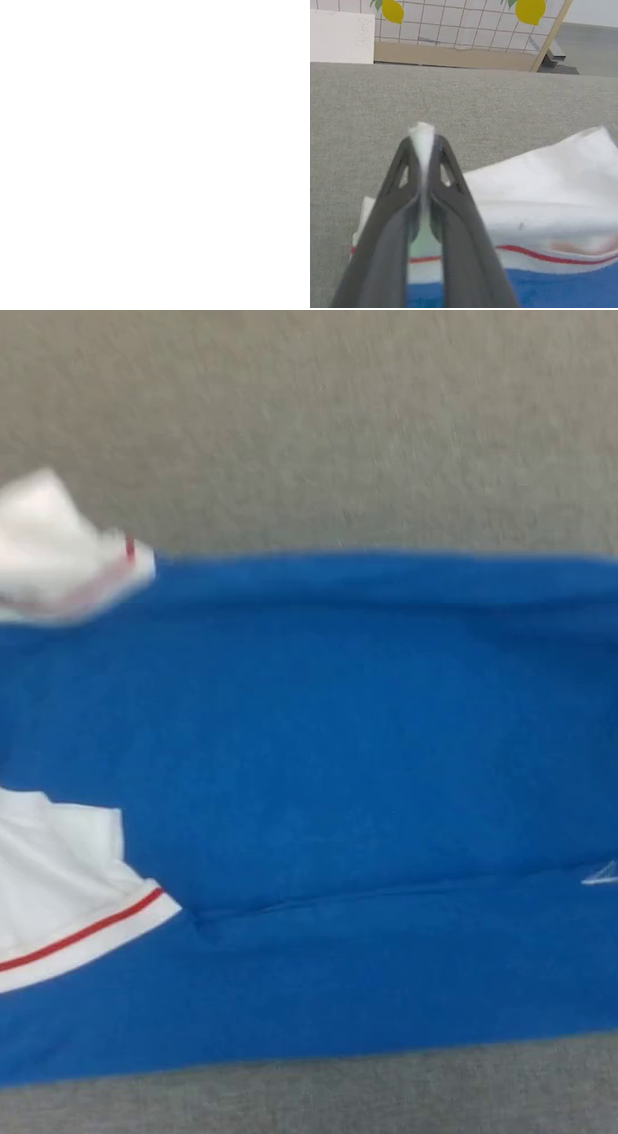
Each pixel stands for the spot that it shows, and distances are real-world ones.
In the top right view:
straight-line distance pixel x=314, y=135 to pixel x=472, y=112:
0.127 metres
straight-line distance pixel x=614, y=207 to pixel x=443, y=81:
0.187 metres
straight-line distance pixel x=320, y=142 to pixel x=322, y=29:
0.540 metres
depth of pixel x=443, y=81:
0.294 metres
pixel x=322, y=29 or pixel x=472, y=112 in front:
pixel x=472, y=112
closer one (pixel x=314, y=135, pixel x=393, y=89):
pixel x=314, y=135
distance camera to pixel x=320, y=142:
0.208 metres
